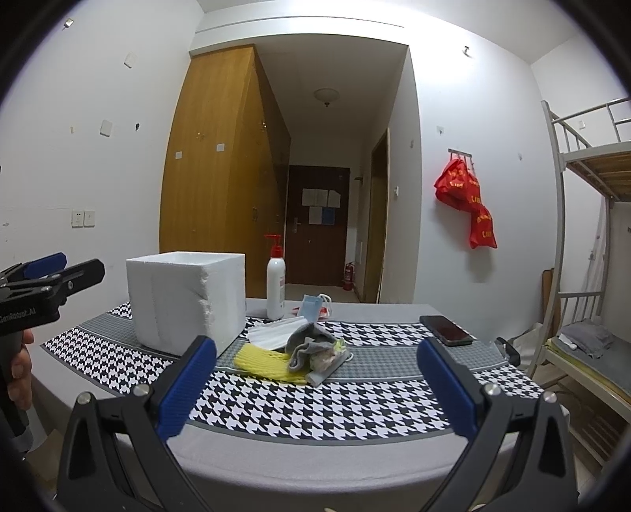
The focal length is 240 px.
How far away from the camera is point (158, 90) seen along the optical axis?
1.091 m

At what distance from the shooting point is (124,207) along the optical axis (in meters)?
1.115

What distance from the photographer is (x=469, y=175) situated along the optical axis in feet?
4.057

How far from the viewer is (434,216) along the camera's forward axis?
54.10 inches

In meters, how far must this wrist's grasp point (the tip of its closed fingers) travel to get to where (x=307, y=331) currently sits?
0.234

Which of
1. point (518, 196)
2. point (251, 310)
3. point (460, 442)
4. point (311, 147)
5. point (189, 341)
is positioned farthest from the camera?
point (311, 147)

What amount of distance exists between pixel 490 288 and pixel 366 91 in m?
2.263

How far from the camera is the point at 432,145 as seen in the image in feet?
4.274

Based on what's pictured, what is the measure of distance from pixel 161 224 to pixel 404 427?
6.198 ft

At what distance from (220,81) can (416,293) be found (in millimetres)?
2119

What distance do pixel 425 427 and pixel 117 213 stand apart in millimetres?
1641

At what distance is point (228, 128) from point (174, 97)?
0.633 metres

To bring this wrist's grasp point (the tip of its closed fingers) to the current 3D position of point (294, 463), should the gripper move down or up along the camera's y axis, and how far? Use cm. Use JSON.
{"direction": "down", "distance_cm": 15.1}

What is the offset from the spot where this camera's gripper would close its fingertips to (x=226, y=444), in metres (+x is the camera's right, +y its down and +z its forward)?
(-0.093, 0.145, 0.057)

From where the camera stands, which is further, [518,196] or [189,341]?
[518,196]

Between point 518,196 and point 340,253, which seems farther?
point 340,253

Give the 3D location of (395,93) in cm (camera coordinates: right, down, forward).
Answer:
(72.2, -159.3, 169.6)

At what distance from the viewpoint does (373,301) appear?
3.008 m

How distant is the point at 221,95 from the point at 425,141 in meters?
1.502

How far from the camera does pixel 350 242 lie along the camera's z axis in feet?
13.162

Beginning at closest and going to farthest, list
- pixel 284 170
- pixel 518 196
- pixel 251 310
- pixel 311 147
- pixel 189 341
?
1. pixel 189 341
2. pixel 251 310
3. pixel 518 196
4. pixel 284 170
5. pixel 311 147

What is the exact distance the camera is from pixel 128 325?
411mm

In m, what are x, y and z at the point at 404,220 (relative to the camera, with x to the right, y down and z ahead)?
(0.657, -0.353, 1.705)

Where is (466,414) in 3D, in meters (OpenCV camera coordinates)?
(0.051, 0.050, 0.059)

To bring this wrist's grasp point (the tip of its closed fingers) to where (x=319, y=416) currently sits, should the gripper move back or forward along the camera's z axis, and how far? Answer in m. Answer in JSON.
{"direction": "forward", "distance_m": 0.119}

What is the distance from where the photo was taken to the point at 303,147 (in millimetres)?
3794
